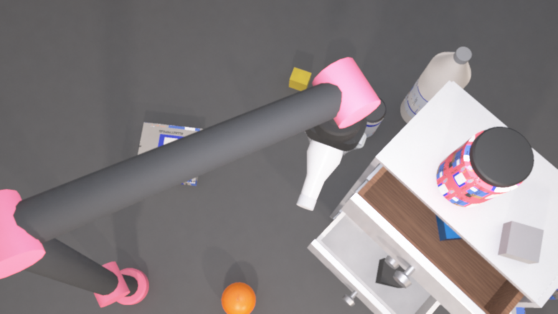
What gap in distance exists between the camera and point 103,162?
123.9 centimetres

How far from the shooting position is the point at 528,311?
117.4 cm

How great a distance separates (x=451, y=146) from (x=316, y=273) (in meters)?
0.564

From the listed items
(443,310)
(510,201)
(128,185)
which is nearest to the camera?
(128,185)

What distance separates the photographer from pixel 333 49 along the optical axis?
4.377ft

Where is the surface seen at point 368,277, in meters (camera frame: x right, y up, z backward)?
(0.185, -0.248, -1.071)

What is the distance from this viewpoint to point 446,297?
0.709 meters

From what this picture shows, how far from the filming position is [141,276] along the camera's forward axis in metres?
1.138

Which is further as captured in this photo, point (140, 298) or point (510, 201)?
point (140, 298)

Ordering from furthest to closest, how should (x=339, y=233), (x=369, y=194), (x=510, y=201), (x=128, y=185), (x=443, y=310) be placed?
(x=443, y=310) > (x=339, y=233) > (x=369, y=194) > (x=510, y=201) > (x=128, y=185)

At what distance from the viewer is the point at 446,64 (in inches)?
40.51

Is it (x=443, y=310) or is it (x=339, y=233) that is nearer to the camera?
(x=339, y=233)

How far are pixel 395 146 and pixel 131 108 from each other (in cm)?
77.4

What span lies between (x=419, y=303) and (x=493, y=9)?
31.82 inches

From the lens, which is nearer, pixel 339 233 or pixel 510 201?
pixel 510 201

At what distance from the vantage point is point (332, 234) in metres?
1.093

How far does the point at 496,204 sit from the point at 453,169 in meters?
0.111

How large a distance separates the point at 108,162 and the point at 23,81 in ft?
1.007

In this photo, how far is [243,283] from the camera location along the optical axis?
1135 millimetres

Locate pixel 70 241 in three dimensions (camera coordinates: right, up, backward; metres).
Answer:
(-0.478, -0.193, -1.188)

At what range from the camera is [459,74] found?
1.030 metres

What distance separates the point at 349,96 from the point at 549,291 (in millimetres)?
366

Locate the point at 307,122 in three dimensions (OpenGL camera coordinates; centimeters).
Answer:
(3.3, 4.0, -59.7)
